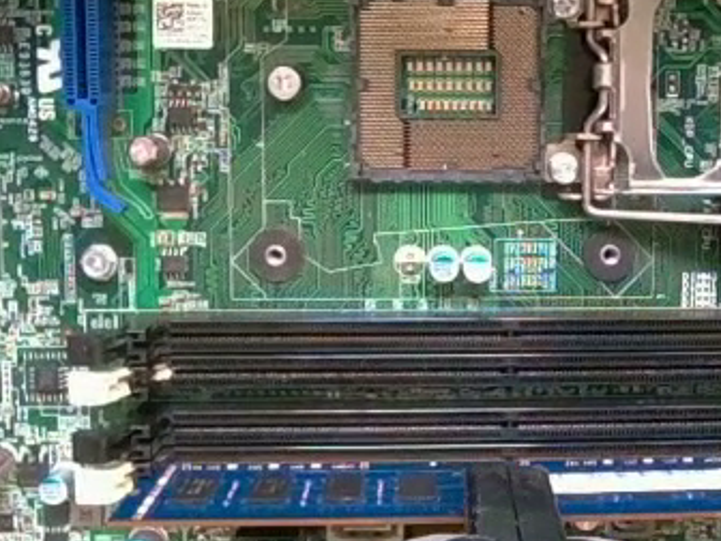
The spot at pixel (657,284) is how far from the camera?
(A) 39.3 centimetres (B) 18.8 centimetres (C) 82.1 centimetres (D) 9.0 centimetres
B

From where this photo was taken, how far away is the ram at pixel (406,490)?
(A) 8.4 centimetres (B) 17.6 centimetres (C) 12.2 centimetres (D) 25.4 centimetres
B

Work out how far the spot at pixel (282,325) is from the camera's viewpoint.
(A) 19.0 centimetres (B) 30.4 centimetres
A

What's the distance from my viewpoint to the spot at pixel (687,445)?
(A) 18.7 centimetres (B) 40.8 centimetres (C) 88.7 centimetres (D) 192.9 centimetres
A

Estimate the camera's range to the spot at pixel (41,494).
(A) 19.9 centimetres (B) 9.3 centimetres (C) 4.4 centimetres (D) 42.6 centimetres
A

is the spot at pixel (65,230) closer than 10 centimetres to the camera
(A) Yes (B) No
B

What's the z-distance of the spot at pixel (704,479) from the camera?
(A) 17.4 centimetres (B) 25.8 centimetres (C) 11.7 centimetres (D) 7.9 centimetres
A

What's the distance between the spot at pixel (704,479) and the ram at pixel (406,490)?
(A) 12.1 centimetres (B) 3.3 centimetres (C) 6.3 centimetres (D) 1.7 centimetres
C

